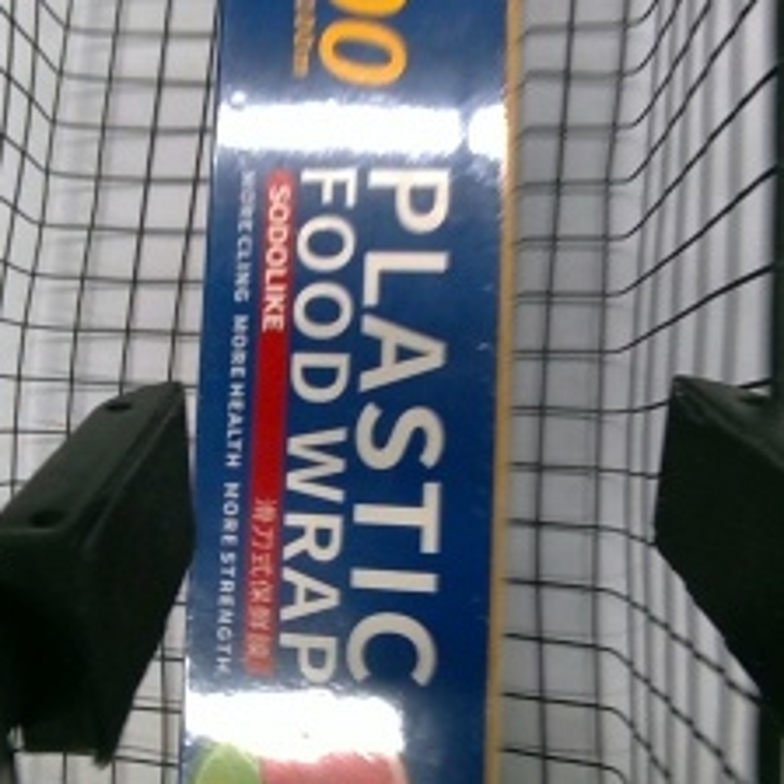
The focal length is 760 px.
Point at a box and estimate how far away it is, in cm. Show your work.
Location: (351, 418)
Opposite edges: (202, 373), (506, 382)
Span in the image = sqrt((506 - 202)**2 + (382 - 373)**2) = 304 px
Real span ~ 5.0 cm
Distance from the camera = focal length * real span / span in the image = 760 * 5.0 / 304 = 12.5 cm
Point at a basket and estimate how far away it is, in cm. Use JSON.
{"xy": [1, 292], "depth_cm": 18.1}
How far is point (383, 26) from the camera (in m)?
0.128
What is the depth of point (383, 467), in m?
0.123
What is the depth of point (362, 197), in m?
0.127
